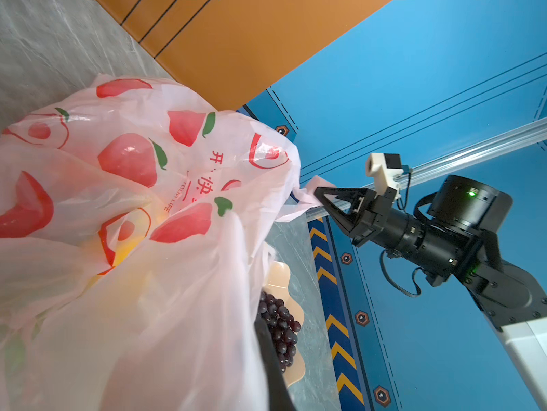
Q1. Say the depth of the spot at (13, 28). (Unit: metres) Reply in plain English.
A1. In camera coordinates, the spot at (13, 28) has a depth of 0.240 metres.

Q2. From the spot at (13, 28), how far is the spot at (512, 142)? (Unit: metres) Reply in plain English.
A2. Measured point to point, the spot at (13, 28) and the spot at (512, 142) are 1.175 metres apart.

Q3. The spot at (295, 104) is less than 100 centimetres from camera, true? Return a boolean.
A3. true

